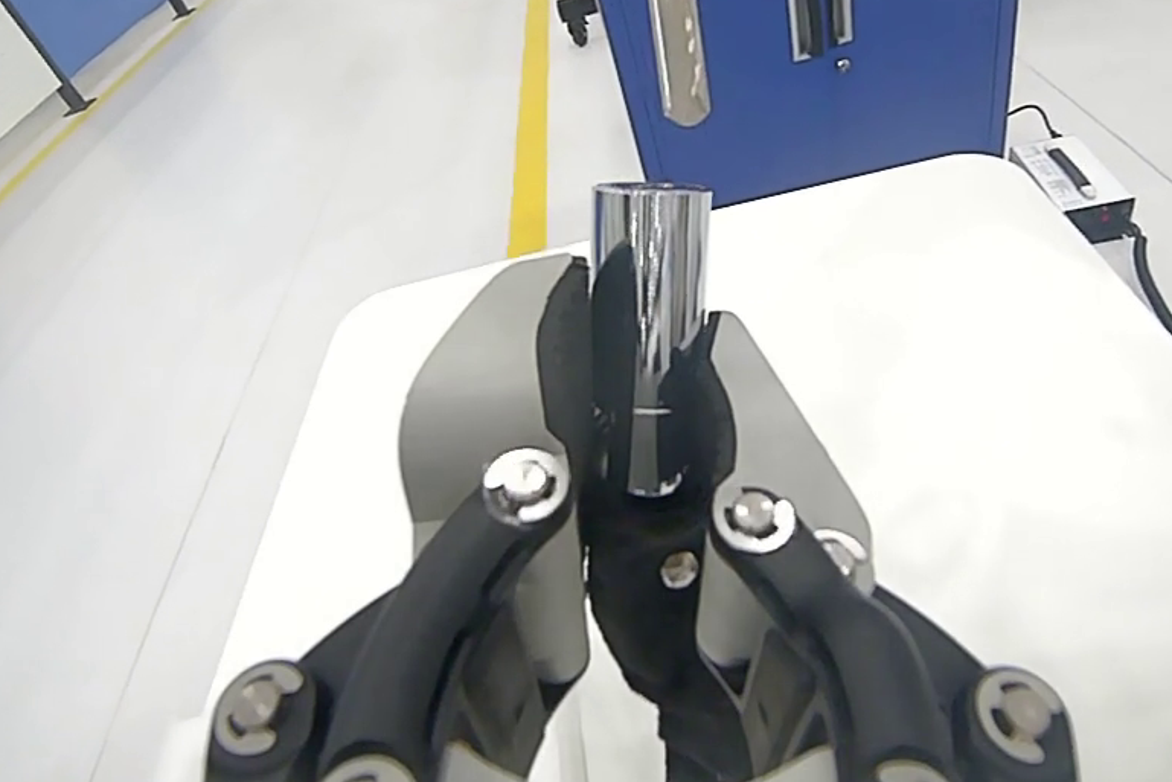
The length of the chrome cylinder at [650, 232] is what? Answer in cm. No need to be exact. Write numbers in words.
Five centimetres.
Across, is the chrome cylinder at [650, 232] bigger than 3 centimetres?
No.
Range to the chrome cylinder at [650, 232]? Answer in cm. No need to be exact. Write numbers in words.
Twelve centimetres.
